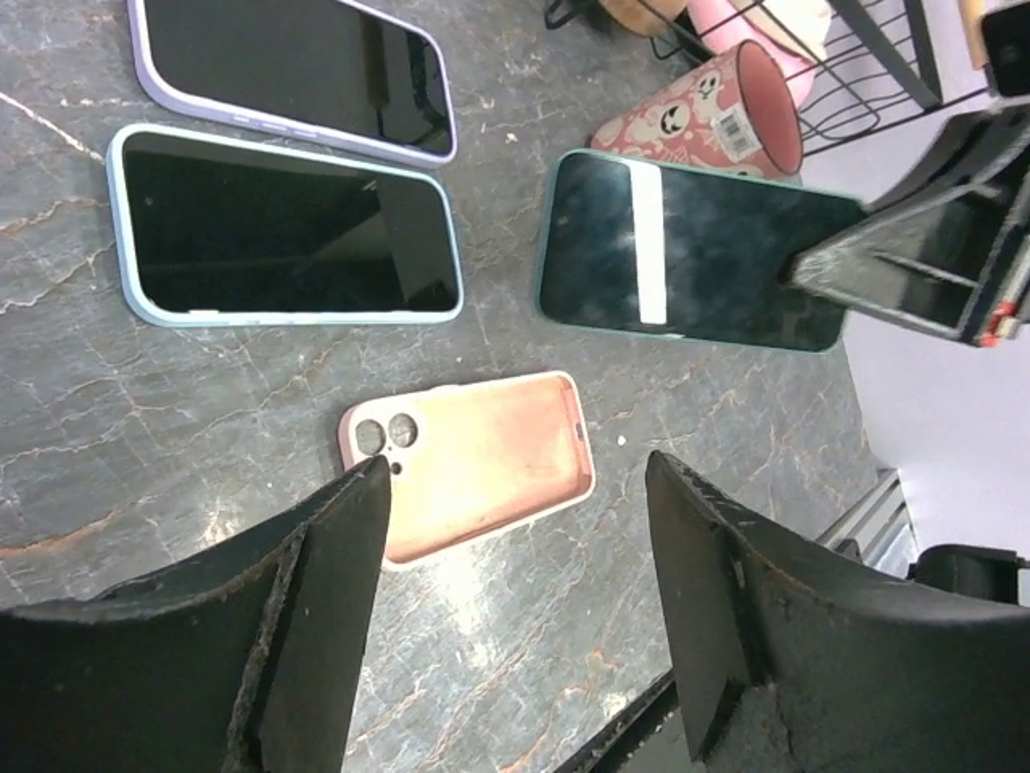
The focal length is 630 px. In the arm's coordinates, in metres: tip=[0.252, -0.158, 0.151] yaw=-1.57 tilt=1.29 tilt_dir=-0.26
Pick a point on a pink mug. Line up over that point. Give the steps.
Pink mug: at (708, 113)
Spot straight below the gripper: (278, 517)
Error right in the image ≈ 0.182 m
Error up in the image ≈ 0.236 m
Image right, in the arm's axes = (cos(yaw), sin(yaw)) = (cos(-1.57), sin(-1.57)) = (0.001, -1.000)
Image up, in the arm's axes = (-sin(yaw), cos(yaw)) = (1.000, 0.001)
Move = error right × image right + error up × image up = 0.182 × (0.001, -1.000) + 0.236 × (1.000, 0.001) = (0.236, -0.182) m
Goal = tip + move = (0.252, -0.158) + (0.236, -0.182) = (0.488, -0.340) m
Distance to move = √(0.236² + (-0.182)²) = 0.298 m
Lined up before moving (within 0.02 m)? 0.298 ≥ 0.02, so no
